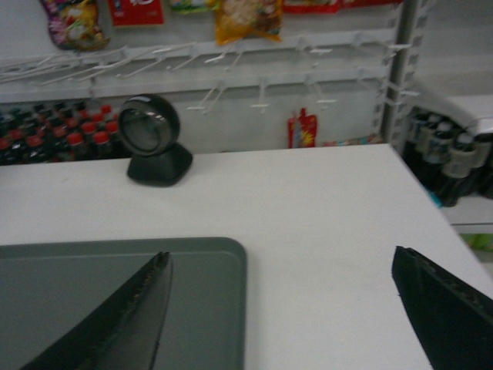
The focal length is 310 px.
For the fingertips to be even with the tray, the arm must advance 7 inches.
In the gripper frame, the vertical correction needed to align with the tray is 7 inches down.
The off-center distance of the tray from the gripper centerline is 8 inches to the left.
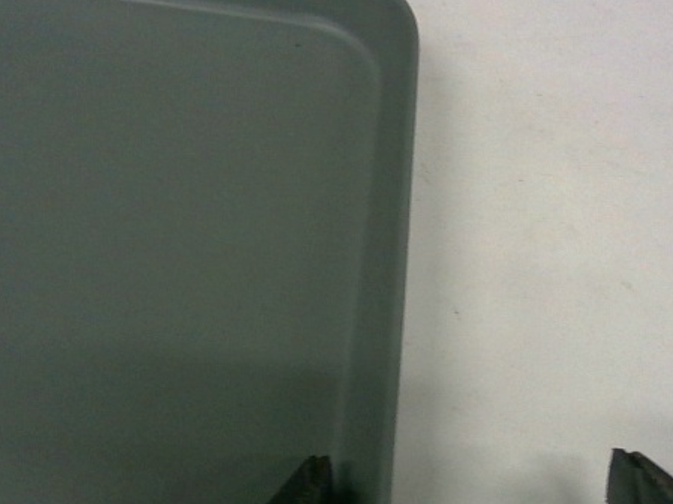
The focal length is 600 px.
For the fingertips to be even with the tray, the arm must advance 2 inches.
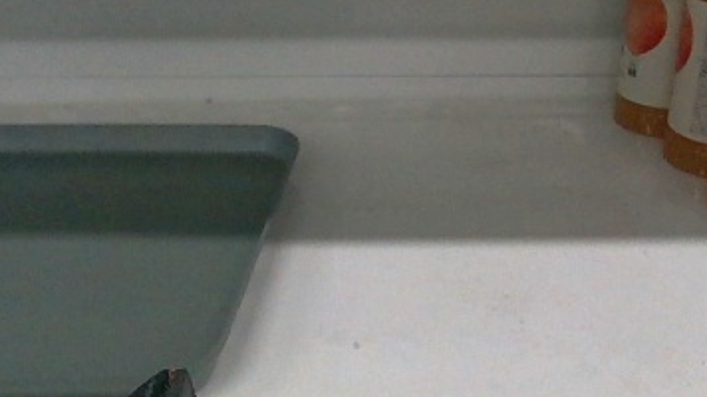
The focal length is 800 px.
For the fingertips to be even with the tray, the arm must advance 9 inches.
